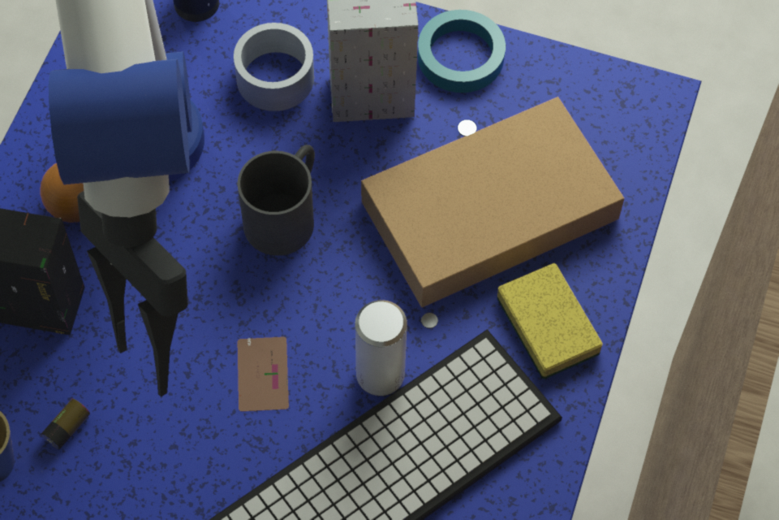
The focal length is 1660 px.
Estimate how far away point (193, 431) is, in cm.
178.0
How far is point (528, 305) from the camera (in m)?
1.825
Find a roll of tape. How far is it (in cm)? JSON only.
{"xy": [466, 24], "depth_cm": 201.6}
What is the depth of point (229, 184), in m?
1.923
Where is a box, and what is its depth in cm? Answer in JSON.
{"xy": [372, 58], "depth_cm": 185.5}
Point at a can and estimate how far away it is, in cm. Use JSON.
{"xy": [380, 347], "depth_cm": 168.7}
